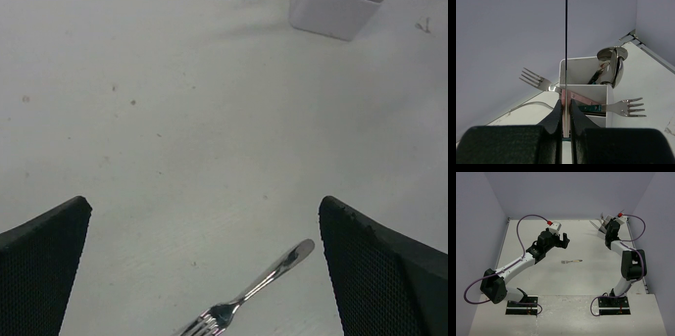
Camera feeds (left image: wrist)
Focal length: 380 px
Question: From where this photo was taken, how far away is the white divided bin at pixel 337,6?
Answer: 457 mm

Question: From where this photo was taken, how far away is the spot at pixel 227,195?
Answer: 396 mm

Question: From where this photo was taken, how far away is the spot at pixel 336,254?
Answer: 128 mm

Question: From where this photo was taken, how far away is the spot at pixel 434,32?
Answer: 554 mm

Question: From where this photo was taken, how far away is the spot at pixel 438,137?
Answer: 483 mm

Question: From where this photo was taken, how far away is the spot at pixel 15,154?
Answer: 365 mm

